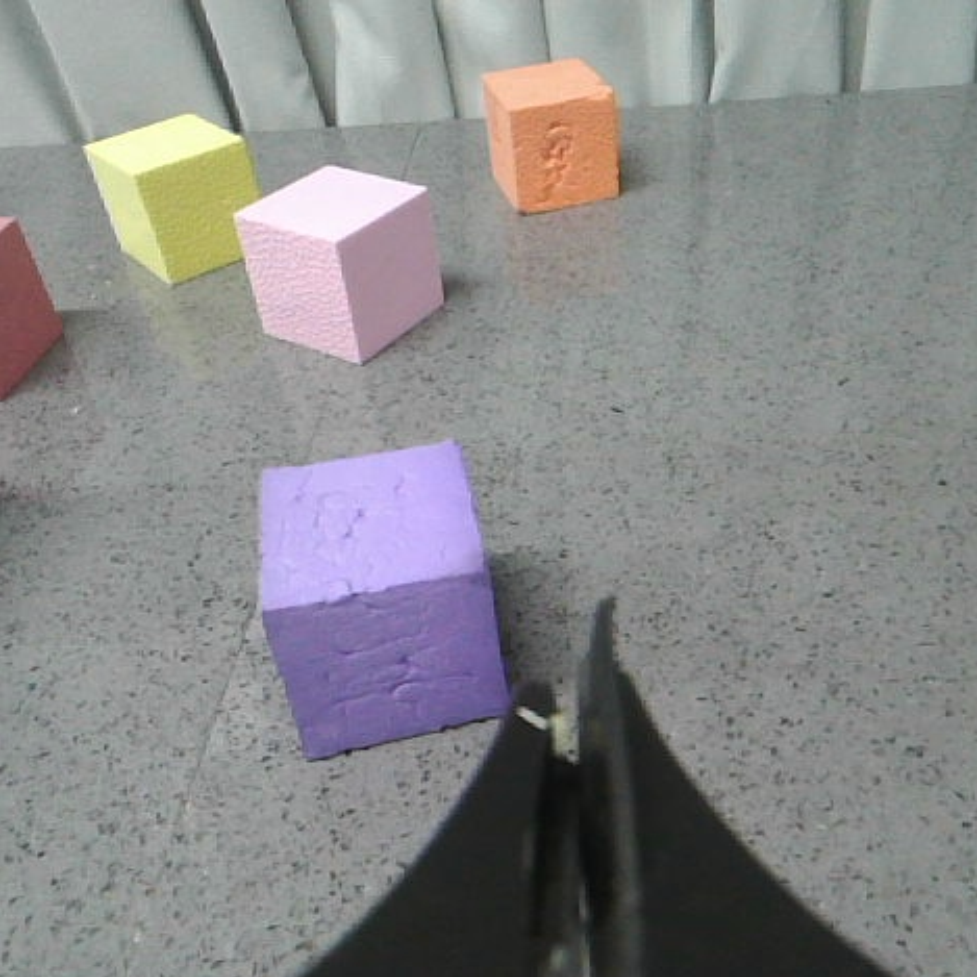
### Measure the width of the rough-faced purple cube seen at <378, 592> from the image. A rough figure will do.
about 2 inches

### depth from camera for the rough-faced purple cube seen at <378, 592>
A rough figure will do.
about 10 inches

